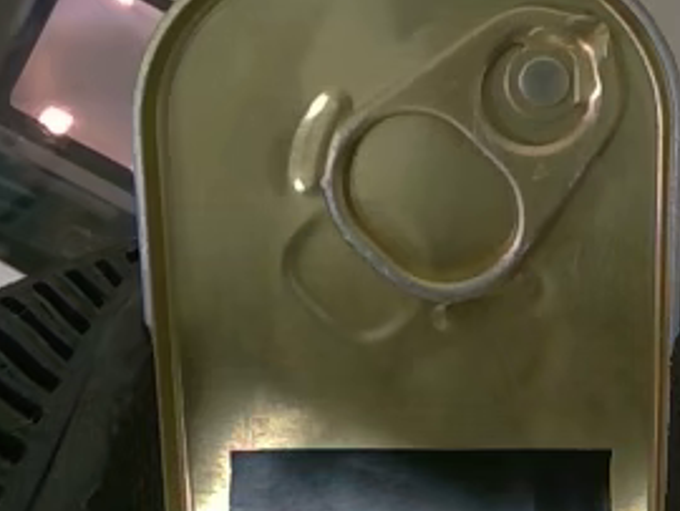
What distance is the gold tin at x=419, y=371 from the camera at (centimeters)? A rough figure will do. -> 10 cm
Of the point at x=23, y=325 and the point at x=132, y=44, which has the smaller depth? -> the point at x=23, y=325
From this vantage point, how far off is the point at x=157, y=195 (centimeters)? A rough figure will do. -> 10 cm
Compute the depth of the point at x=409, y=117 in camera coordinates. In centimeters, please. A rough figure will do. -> 10 cm
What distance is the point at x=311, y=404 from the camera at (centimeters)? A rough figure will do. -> 10 cm
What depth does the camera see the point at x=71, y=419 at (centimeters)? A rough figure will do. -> 9 cm
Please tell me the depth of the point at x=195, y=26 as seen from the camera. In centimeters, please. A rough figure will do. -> 10 cm
